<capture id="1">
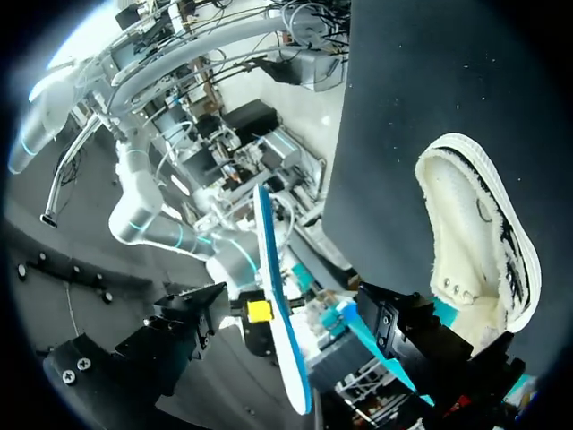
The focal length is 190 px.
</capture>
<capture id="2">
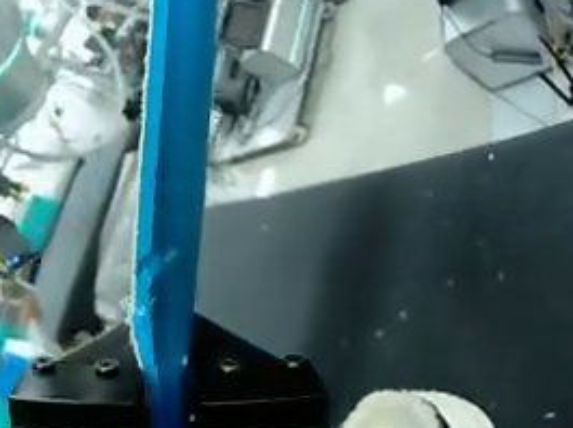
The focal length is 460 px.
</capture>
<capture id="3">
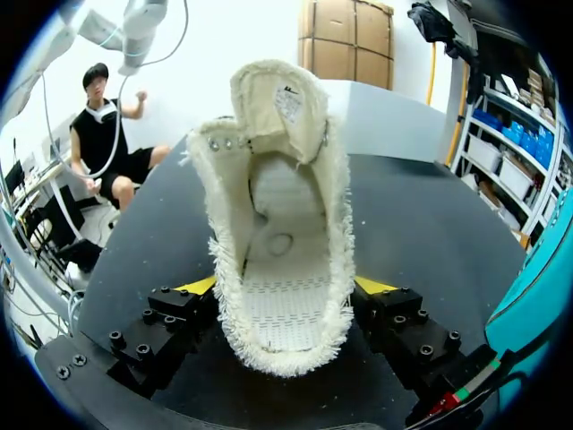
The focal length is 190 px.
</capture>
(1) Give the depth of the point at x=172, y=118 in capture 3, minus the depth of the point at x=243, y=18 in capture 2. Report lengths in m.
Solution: -0.64
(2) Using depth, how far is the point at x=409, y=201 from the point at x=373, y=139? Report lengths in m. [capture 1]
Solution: 0.10
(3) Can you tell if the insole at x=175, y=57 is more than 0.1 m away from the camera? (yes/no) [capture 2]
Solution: No
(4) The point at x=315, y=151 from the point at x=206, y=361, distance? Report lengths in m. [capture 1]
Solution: 3.63
